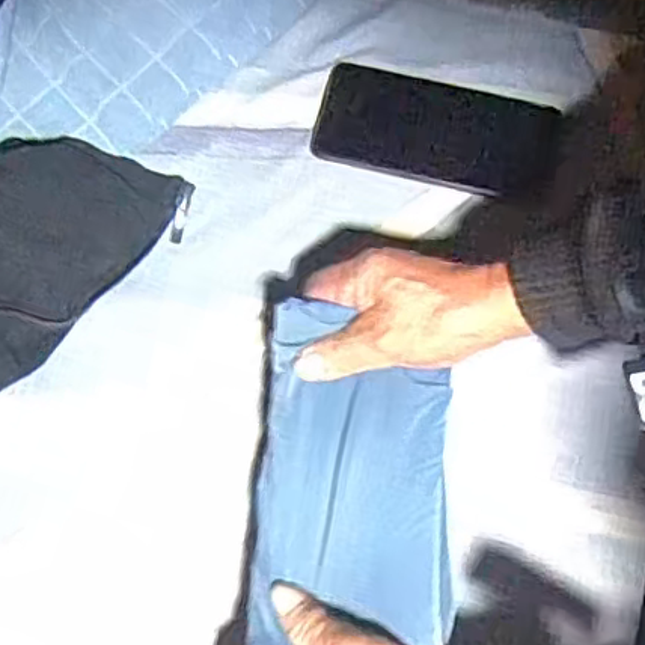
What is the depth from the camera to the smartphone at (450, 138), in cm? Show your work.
Edge pixels: (318, 108), (554, 160)
Physical span parallel to the image plane ≈ 17.3 cm
Span in the image = √((554 - 318)² + (160 - 108)²) = 242 px
Focal length ≈ 830 px
Distance = focal length × physical span / span in the image = 830 × 17.3 / 242 = 59.3 cm
